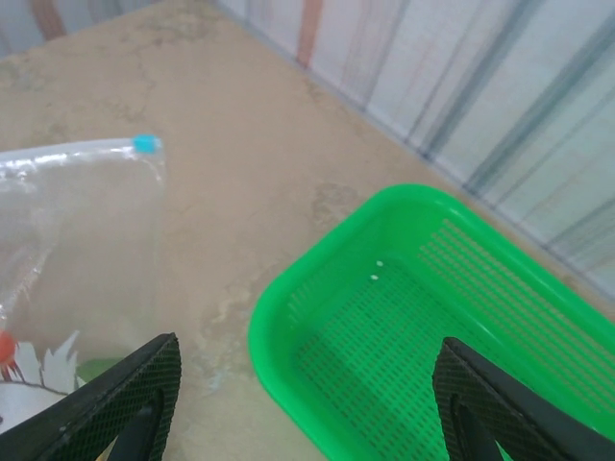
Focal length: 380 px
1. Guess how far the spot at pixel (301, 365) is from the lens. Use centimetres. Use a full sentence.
By my estimate, the spot at pixel (301, 365) is 37.6 cm from the camera.
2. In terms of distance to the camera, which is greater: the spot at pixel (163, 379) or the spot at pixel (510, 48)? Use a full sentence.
Of the pair the spot at pixel (163, 379) and the spot at pixel (510, 48), the one farther out is the spot at pixel (510, 48).
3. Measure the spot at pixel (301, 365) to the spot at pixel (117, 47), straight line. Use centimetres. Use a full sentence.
Going straight from the spot at pixel (301, 365) to the spot at pixel (117, 47) covers 53.8 cm.
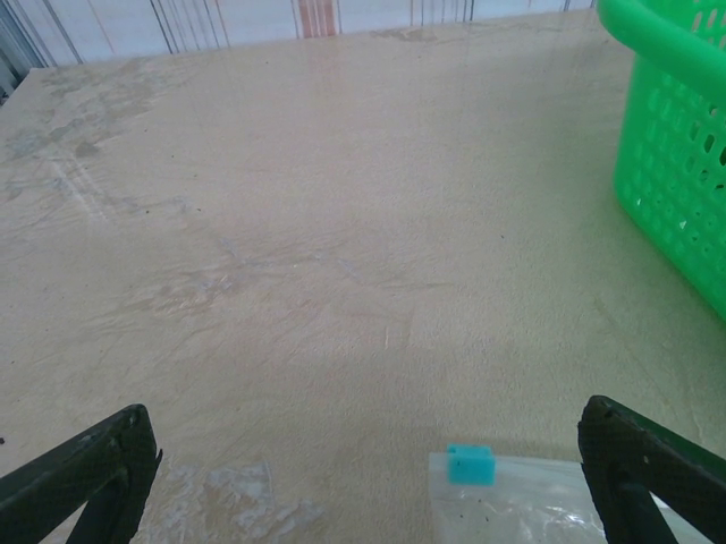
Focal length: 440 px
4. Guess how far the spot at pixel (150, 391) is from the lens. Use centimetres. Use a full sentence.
By my estimate, the spot at pixel (150, 391) is 17.8 cm from the camera.
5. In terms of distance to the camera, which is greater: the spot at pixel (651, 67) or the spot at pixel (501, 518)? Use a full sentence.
Of the pair the spot at pixel (651, 67) and the spot at pixel (501, 518), the one farther out is the spot at pixel (651, 67).
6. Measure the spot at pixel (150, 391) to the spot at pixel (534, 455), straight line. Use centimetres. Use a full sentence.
Going straight from the spot at pixel (150, 391) to the spot at pixel (534, 455) covers 14.8 cm.
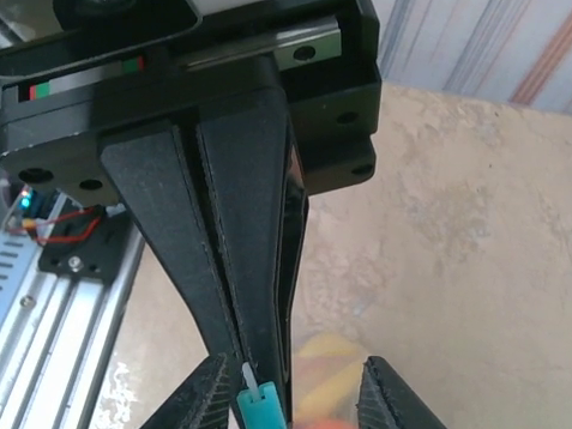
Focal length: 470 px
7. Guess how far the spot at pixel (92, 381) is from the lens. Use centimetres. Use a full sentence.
By my estimate, the spot at pixel (92, 381) is 38.7 cm from the camera.
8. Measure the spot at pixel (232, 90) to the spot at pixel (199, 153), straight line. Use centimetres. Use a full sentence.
Going straight from the spot at pixel (232, 90) to the spot at pixel (199, 153) covers 1.7 cm.
